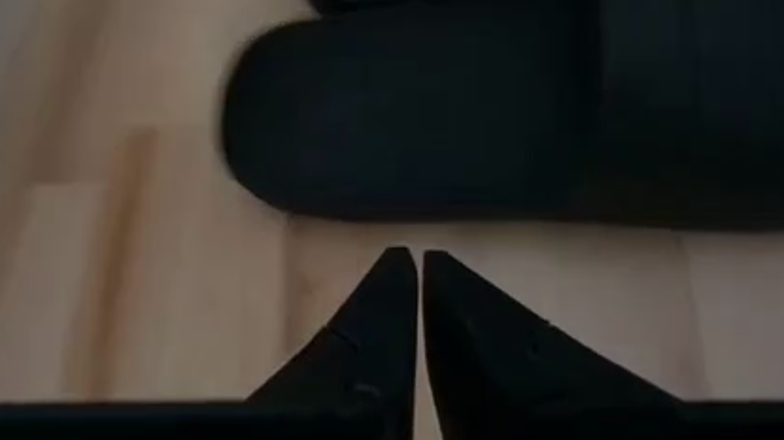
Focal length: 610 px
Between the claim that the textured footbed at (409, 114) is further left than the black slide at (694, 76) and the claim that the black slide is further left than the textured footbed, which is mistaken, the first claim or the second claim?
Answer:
the second claim
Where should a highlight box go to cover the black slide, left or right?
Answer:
right
